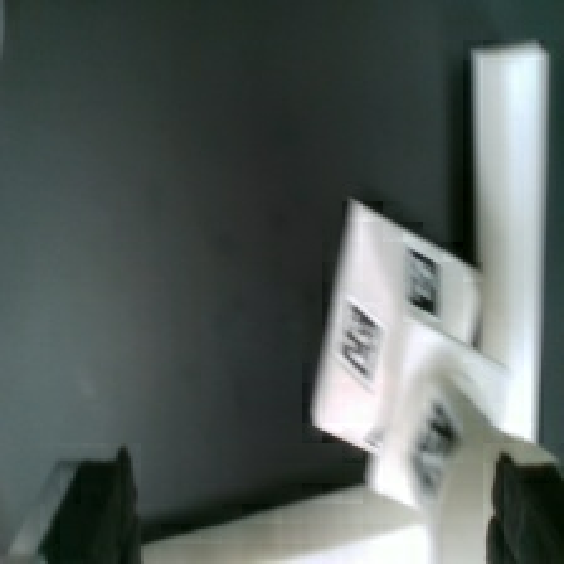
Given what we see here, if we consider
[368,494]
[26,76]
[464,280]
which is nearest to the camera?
[26,76]

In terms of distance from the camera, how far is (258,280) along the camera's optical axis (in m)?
0.246

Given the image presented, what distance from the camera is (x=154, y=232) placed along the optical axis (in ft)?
0.771

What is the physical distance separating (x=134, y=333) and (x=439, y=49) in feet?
0.674

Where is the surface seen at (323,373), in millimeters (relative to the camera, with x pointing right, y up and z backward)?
(25, -36, -261)

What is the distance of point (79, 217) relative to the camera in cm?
22.9

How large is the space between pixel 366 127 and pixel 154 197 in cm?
12.6

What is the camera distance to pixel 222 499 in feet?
0.889

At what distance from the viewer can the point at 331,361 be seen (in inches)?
9.98

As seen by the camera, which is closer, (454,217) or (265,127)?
(265,127)

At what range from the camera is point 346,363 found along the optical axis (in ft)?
0.819

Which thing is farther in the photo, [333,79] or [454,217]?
[454,217]

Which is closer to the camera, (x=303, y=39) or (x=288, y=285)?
(x=303, y=39)

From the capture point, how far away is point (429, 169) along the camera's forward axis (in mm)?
244

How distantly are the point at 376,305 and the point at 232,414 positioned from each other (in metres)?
0.100

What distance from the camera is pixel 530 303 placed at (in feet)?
0.760

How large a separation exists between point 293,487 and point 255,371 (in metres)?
0.056

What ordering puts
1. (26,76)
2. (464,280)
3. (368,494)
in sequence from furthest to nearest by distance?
(368,494)
(464,280)
(26,76)

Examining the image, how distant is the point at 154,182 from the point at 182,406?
0.270 feet

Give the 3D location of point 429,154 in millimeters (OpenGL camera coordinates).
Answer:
(87, 42, -243)

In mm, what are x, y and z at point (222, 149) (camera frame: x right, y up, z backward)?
(-37, 42, -230)

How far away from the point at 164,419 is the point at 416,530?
6.51 inches

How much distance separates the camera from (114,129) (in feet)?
0.731
